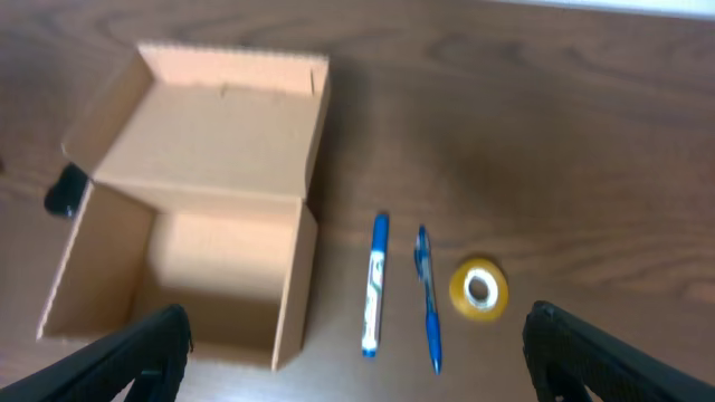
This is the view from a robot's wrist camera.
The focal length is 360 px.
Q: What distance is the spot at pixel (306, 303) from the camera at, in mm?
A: 373
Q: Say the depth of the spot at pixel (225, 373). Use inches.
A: 14.1
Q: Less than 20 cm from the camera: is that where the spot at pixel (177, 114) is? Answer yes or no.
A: No.
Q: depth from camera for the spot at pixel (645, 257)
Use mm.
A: 372
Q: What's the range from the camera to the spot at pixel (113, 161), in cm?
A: 32.4
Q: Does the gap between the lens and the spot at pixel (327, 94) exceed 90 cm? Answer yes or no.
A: No.
